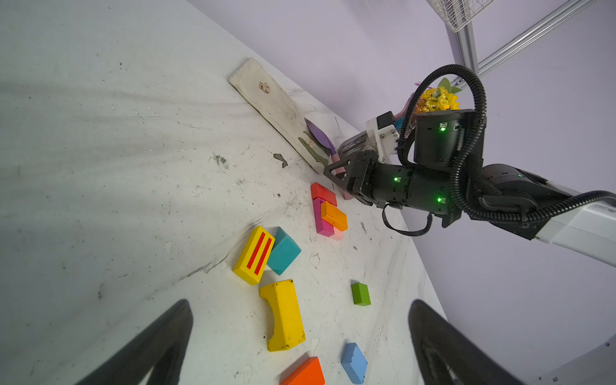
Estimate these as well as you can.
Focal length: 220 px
- A caption banner slides in from one edge of the photo. From which edge, bottom or top, must it come to cover the green block @ x=358, y=287 before the red block @ x=321, y=193?
- bottom
- If someone crossed the green block @ x=358, y=287 over to the gripper's opposite side, would it move right or left as seen by the camera?
- left
- If the red block @ x=321, y=193 were moved farther out on its current side of the gripper, which way would it go in the image, right or left?
- right
